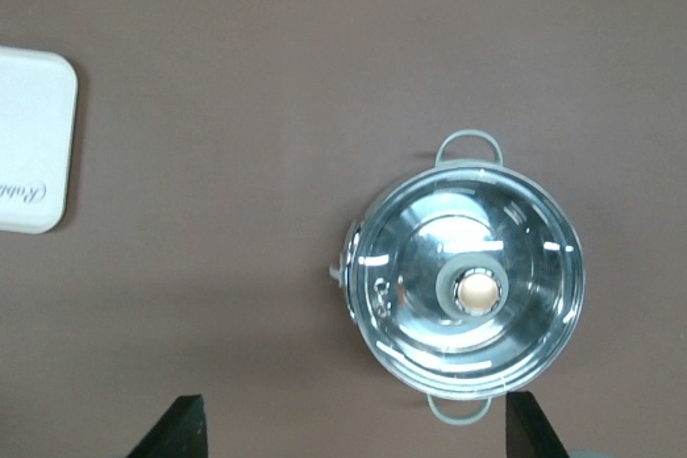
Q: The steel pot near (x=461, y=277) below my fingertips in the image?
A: No.
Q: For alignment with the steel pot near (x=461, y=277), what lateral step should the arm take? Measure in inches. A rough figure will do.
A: For the fingers to line up with the steel pot near (x=461, y=277), the hand should shift 3 in to the right.
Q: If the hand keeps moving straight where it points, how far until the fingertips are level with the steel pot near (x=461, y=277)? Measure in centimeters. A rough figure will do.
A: The approach depth from the fingertips to the steel pot near (x=461, y=277) is about 31 cm.
